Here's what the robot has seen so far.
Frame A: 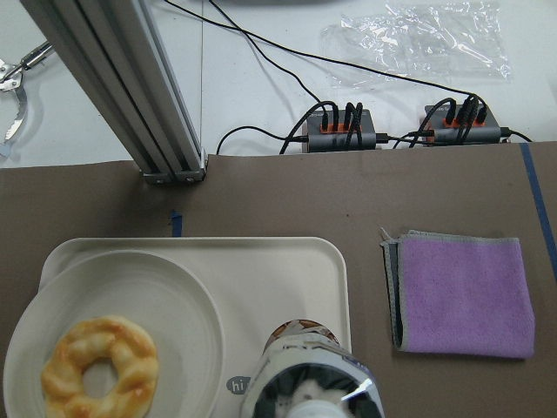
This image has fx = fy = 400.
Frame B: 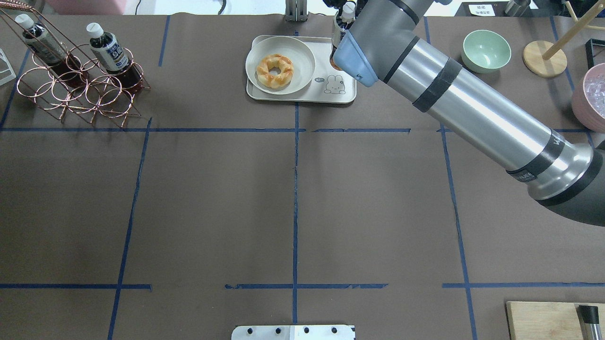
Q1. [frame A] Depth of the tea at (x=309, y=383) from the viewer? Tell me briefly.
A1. It's 189 mm away.

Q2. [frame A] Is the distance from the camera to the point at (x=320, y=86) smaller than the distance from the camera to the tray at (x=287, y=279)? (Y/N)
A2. N.

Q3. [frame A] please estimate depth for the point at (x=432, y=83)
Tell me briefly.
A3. 630 mm.

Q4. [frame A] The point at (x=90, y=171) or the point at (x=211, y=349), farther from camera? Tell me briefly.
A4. The point at (x=90, y=171) lies farther out.

